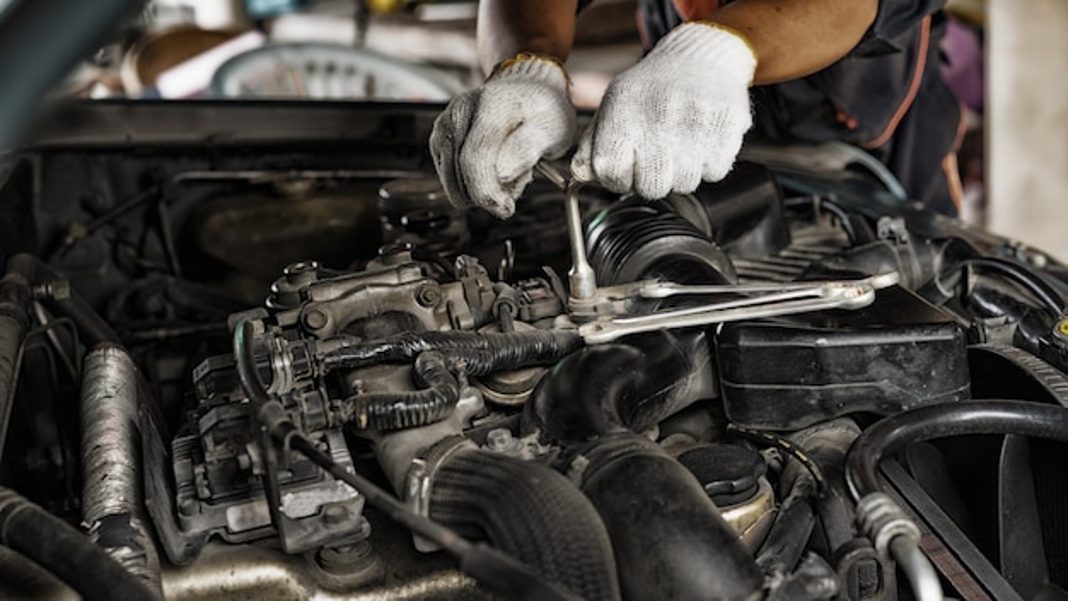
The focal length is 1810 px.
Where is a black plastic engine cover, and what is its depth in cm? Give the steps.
Position in the image: (841, 362)
Opposite edges: (722, 378), (966, 349)
Apparent size = √((966 − 722)² + (378 − 349)²) = 246 px
Actual size ≈ 16.9 cm
Distance = focal length × actual size / apparent size = 1810 × 16.9 / 246 = 124.3 cm
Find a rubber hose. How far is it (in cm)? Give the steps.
Position in the image: (459, 344)
Opposite edges: (323, 357), (579, 344)
Apparent size = √((579 − 323)² + (357 − 344)²) = 256 px
Actual size ≈ 17.6 cm
Distance = focal length × actual size / apparent size = 1810 × 17.6 / 256 = 124.4 cm
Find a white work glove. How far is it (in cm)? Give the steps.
Position in the image: (673, 115)
Opposite edges: (603, 185), (746, 41)
Apparent size = √((746 − 603)² + (185 − 41)²) = 203 px
Actual size ≈ 14.2 cm
Distance = focal length × actual size / apparent size = 1810 × 14.2 / 203 = 126.6 cm
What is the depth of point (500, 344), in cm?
124.8
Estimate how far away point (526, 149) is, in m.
1.329
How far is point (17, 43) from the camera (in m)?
0.800
